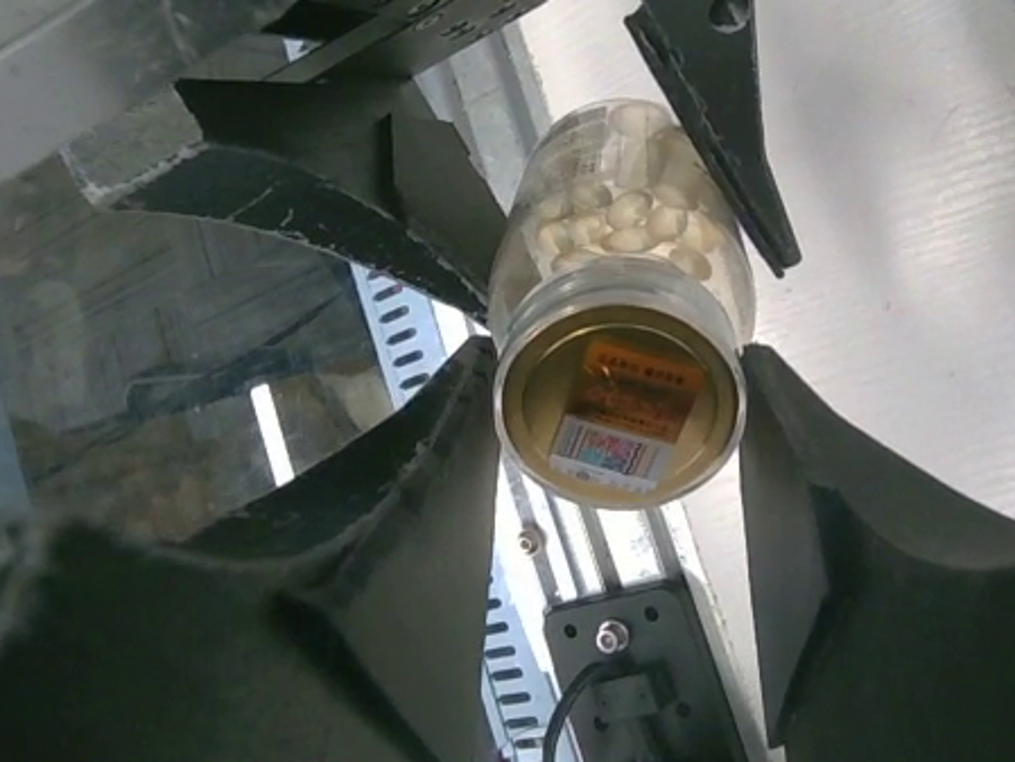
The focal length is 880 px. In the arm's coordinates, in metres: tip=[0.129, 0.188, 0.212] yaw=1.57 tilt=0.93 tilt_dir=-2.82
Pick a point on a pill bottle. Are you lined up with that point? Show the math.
Pill bottle: pixel (622, 295)
Where the gripper would land if lowered vertically: (838, 294)
Gap right in the picture ~ 0.008 m, ignoring height (the point only appears left of the landing spot because of the viewpoint)
Gap up in the picture ~ 0.012 m
Picture right, in the arm's axes = (cos(yaw), sin(yaw)) = (cos(1.57), sin(1.57)) = (0.001, 1.000)
Picture up, in the arm's axes = (-sin(yaw), cos(yaw)) = (-1.000, 0.001)
Move = gap right * picture right + gap up * picture up = 0.008 * (0.001, 1.000) + 0.012 * (-1.000, 0.001) = (-0.012, 0.008) m
Target = tip + move = (0.129, 0.188) + (-0.012, 0.008) = (0.117, 0.196) m
Distance to move = sqrt((-0.012)**2 + 0.008**2) = 0.014 m
Lined up (within 0.02 m)? 0.014 < 0.02, so yes
